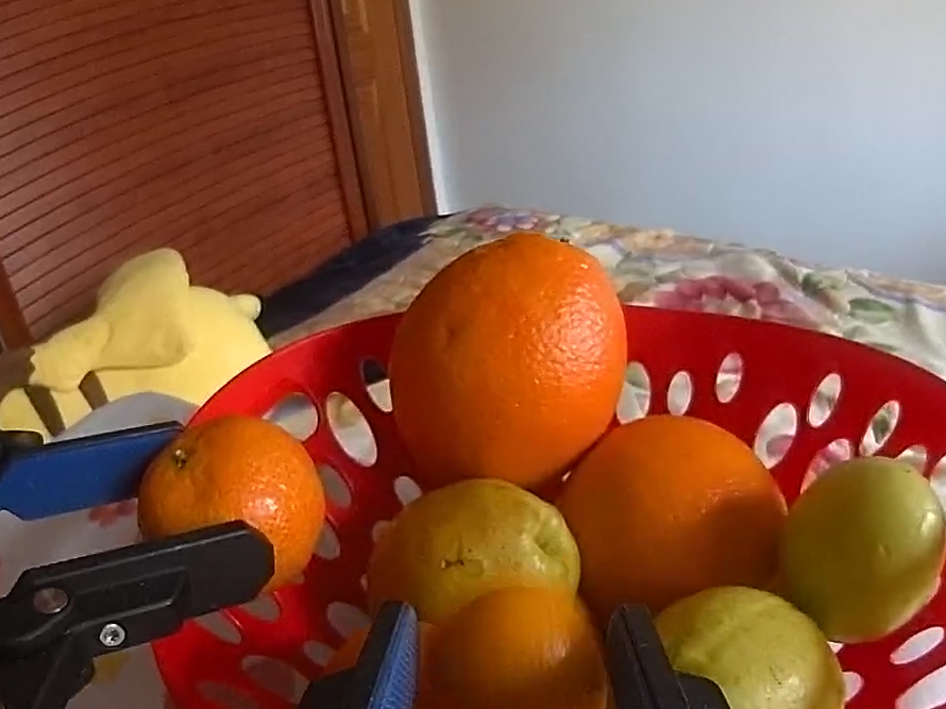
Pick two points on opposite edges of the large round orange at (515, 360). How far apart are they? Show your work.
Physical size ~ 7.5 cm
Edges: (389, 360), (626, 360)
Apparent size = 626 - 389 = 237 px
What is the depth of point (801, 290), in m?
0.964
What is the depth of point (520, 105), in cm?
185.6
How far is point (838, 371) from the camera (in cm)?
21.4
